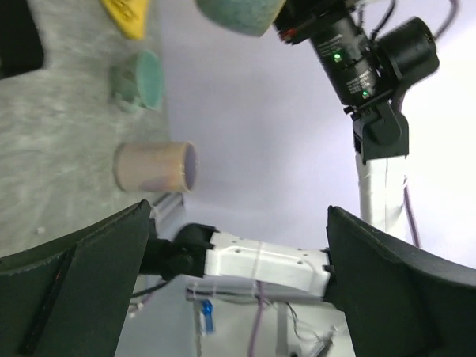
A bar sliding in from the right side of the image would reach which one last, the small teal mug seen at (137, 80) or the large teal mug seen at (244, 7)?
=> the small teal mug
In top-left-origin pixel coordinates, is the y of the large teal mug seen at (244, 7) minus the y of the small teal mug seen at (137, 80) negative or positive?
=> negative
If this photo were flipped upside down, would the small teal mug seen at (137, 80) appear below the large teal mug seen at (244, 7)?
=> no
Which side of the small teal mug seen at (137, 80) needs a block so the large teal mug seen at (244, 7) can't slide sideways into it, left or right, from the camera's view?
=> right
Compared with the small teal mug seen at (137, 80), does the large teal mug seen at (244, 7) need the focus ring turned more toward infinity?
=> no
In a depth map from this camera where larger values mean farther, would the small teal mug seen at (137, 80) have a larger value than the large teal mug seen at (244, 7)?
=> yes
